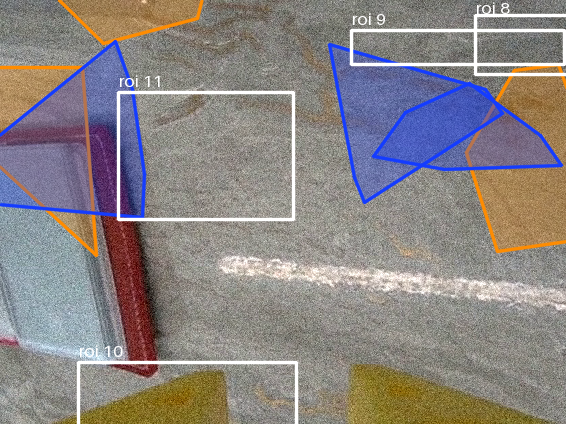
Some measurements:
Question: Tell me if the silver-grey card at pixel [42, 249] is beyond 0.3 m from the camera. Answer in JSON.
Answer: {"estimate": false}

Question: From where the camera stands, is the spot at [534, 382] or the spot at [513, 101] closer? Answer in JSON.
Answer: {"estimate": "spot at [513, 101]"}

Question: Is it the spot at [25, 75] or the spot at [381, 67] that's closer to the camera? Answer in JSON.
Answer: {"estimate": "spot at [381, 67]"}

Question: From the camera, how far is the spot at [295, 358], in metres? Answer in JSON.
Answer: {"estimate_m": 0.198}

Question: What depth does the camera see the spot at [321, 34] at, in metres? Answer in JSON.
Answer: {"estimate_m": 0.154}

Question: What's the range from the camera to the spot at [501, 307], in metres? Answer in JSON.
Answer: {"estimate_m": 0.159}

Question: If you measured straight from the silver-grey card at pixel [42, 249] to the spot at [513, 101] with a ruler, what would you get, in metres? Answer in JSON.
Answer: {"estimate_m": 0.187}

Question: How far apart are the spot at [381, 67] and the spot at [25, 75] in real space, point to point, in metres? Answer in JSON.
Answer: {"estimate_m": 0.143}

